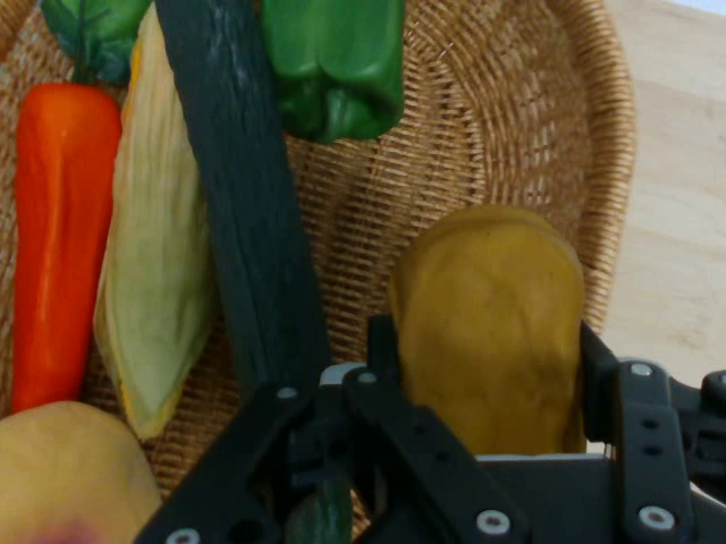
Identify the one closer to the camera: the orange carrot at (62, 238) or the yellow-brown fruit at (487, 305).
The yellow-brown fruit.
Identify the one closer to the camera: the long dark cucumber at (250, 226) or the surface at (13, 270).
The long dark cucumber at (250, 226).
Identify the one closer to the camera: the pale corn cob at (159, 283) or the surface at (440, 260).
The surface at (440, 260).
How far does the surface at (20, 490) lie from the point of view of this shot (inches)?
9.5 in.
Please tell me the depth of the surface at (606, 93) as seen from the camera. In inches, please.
10.3 in.
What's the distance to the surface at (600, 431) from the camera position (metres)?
0.156 m.
